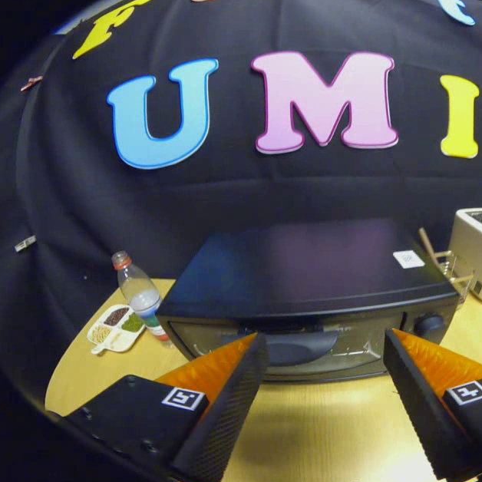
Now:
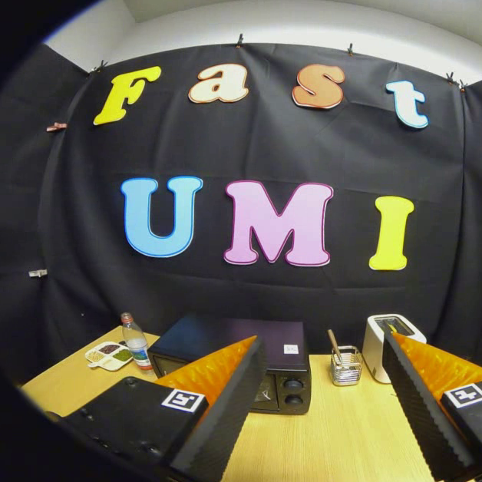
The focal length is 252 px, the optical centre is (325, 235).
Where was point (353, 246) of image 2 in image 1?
[421, 127]
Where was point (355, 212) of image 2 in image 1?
[419, 88]
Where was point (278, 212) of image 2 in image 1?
[327, 82]
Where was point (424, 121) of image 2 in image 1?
[471, 20]
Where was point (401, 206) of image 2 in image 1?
[466, 88]
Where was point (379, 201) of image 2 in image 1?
[444, 79]
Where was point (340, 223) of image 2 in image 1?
[405, 98]
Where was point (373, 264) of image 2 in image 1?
[445, 148]
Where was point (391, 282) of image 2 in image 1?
[464, 172]
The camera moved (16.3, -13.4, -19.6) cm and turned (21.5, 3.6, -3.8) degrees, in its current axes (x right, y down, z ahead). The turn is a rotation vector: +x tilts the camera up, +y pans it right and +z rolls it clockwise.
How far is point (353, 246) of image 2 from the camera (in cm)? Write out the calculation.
Match in image 1: (421, 127)
Lens distortion: too large to triangulate
Depth ≈ 97.9 cm
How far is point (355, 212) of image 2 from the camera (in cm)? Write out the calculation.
Match in image 1: (419, 88)
Lens distortion: too large to triangulate
Depth ≈ 99.6 cm
